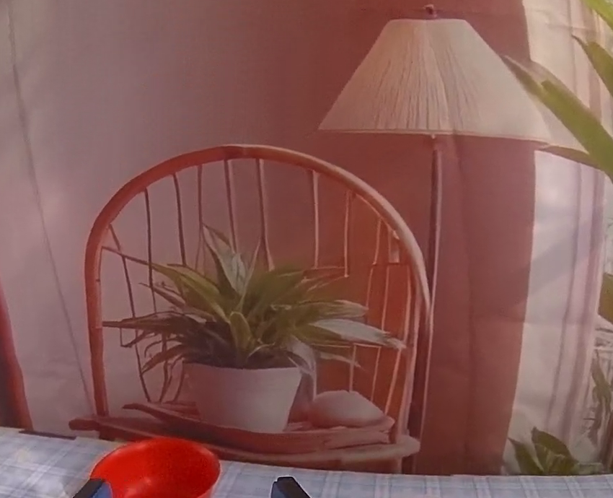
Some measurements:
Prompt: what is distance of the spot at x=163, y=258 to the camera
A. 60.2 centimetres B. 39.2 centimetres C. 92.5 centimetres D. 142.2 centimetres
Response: A.

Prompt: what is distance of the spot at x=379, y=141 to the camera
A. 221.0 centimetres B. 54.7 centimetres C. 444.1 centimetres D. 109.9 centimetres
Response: B.

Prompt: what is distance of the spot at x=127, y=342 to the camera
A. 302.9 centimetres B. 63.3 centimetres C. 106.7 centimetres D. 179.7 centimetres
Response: B.

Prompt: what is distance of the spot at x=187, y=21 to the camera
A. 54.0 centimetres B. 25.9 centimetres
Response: A.

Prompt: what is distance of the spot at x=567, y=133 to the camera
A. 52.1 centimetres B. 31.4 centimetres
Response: A.

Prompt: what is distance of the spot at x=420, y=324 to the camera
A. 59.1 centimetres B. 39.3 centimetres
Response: A.

